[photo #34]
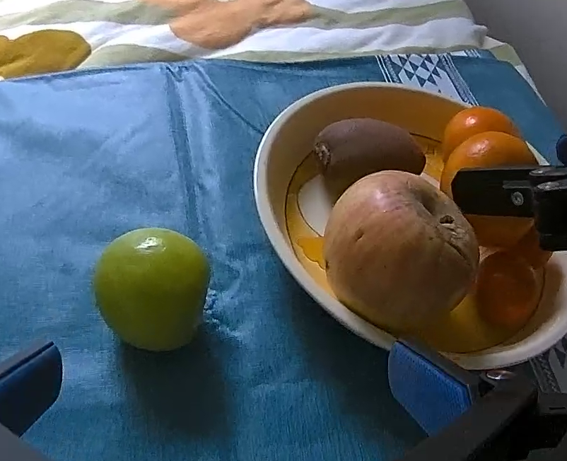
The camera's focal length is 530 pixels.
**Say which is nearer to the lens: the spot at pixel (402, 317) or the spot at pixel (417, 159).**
the spot at pixel (402, 317)

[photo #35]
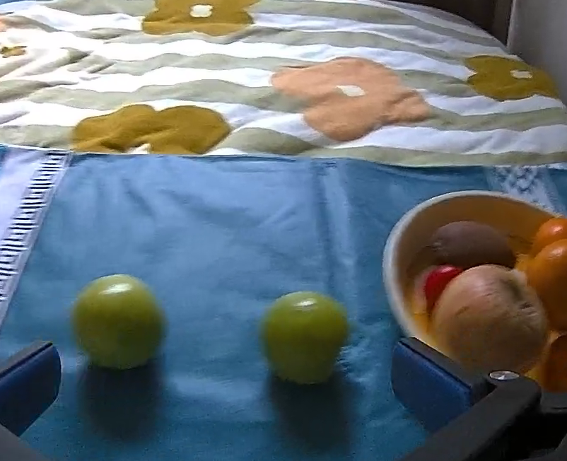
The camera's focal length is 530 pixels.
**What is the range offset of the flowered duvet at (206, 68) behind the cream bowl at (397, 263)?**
0.63 metres

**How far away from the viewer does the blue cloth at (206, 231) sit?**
0.40 metres

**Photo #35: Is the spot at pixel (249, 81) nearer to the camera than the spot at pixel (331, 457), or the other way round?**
the spot at pixel (331, 457)

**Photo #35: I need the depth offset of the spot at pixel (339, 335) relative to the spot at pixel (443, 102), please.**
-0.68 metres

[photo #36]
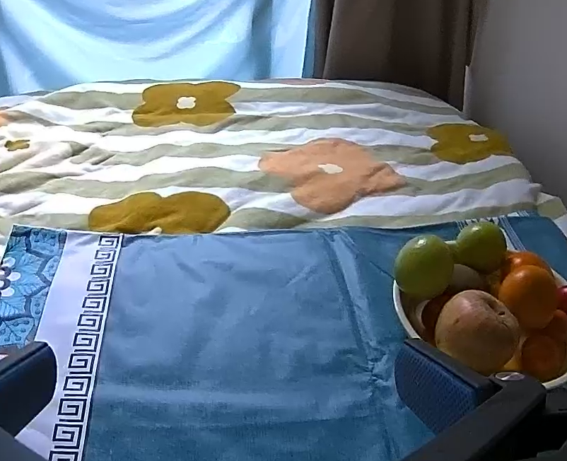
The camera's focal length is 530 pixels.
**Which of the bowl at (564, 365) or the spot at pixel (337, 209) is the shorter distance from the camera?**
the bowl at (564, 365)

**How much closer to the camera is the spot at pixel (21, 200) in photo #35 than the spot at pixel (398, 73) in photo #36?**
1.30 metres

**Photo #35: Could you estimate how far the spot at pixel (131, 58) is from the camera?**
1.03 metres

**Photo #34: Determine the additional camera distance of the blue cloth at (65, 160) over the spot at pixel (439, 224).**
0.08 metres

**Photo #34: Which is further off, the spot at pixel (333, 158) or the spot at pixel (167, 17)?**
the spot at pixel (167, 17)

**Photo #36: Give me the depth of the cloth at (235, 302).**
0.50 metres

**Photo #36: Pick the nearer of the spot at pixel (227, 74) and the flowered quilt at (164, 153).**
the flowered quilt at (164, 153)

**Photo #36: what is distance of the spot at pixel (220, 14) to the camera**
1.66 metres

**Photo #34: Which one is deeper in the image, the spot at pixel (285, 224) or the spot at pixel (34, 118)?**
the spot at pixel (34, 118)

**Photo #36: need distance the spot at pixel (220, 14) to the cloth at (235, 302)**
1.42 metres

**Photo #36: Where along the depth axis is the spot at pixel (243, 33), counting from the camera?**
1.71 metres

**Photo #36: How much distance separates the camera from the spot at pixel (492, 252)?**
0.49 metres

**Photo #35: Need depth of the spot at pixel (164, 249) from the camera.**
0.38 metres

